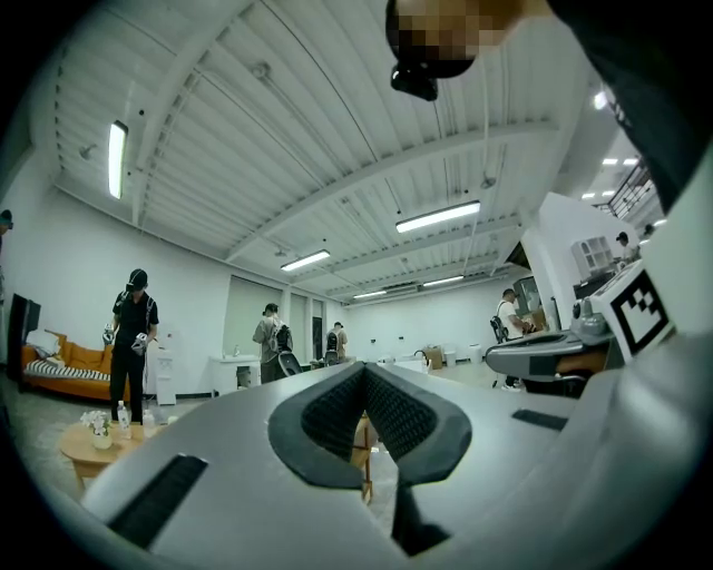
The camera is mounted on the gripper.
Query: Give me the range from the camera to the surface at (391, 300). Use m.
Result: Estimated at 5.561 m.
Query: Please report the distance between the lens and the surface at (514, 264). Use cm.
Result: Maybe 397.4 cm.
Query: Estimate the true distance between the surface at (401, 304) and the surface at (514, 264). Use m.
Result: Close to 3.758 m.
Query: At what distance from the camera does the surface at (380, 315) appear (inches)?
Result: 222.9 in from the camera.
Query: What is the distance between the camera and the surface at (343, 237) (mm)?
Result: Depth: 2909 mm.
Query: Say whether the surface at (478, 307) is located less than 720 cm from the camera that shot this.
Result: yes
